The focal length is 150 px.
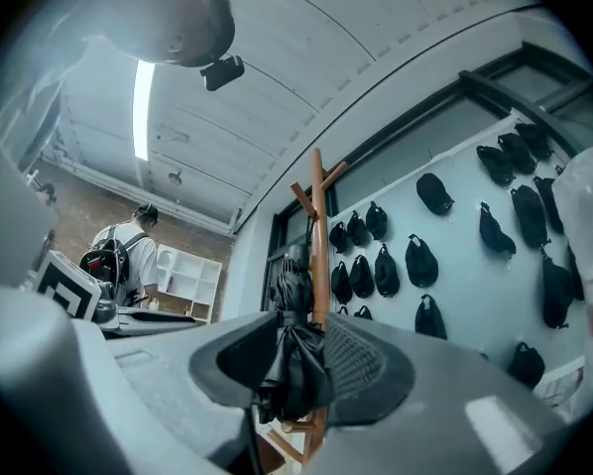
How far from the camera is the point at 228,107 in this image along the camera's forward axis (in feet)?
3.90

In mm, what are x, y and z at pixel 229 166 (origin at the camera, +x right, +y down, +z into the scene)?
(-914, -976, 1854)

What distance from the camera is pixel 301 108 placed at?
122.1cm

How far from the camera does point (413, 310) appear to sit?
58.0cm

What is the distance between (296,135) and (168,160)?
187.4 centimetres

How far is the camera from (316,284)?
267mm

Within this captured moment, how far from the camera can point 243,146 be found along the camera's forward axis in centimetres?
160.7

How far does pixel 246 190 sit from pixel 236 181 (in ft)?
0.72

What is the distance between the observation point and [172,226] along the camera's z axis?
2.23m

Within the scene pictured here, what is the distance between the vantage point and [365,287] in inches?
31.31

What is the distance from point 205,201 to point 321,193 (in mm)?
2773

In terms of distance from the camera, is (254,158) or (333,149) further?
(254,158)

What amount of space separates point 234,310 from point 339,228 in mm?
1437

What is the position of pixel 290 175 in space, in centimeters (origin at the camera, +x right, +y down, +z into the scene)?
(-7.5, -70.8, 163.3)

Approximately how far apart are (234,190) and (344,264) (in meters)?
2.04

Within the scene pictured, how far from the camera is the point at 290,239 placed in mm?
1973

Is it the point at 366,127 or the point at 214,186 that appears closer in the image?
the point at 366,127

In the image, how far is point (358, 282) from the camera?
2.656ft

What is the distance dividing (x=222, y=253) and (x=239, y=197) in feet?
3.55

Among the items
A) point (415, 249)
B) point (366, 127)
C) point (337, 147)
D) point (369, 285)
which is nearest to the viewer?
point (415, 249)

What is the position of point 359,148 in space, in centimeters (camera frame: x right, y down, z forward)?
(58.8, -84.5, 123.6)

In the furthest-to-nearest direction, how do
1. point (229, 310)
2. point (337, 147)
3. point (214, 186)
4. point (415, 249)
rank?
point (214, 186)
point (229, 310)
point (337, 147)
point (415, 249)

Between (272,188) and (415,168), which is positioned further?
(272,188)
